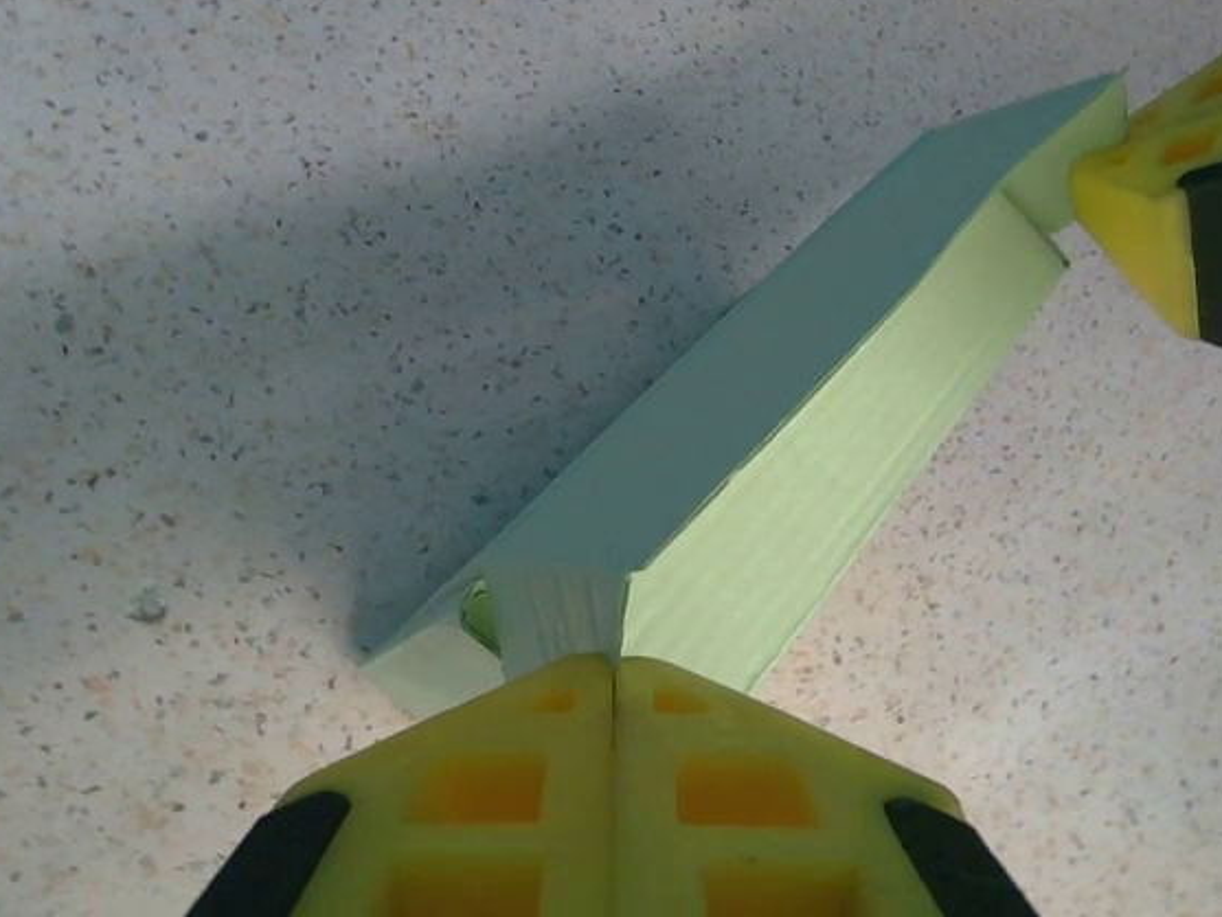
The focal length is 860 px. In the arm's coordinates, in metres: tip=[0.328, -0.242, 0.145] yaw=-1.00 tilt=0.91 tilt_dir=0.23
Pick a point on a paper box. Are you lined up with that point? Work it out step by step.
Paper box: at (779, 413)
Where the gripper would land if it went straight down: (416, 707)
Offset right in the image ~ 0.036 m
Offset up in the image ~ 0.045 m
Image right, in the arm's axes = (cos(yaw), sin(yaw)) = (cos(-1.00), sin(-1.00)) = (0.540, -0.841)
Image up, in the arm's axes = (-sin(yaw), cos(yaw)) = (0.841, 0.540)
Move = offset right * image right + offset up * image up = 0.036 * (0.540, -0.841) + 0.045 * (0.841, 0.540) = (0.057, -0.006) m
Target = tip + move = (0.328, -0.242) + (0.057, -0.006) = (0.385, -0.248) m
Distance to move = sqrt(0.057**2 + (-0.006)**2) = 0.057 m
Lined up (within 0.02 m)? 0.057 >= 0.02, so no
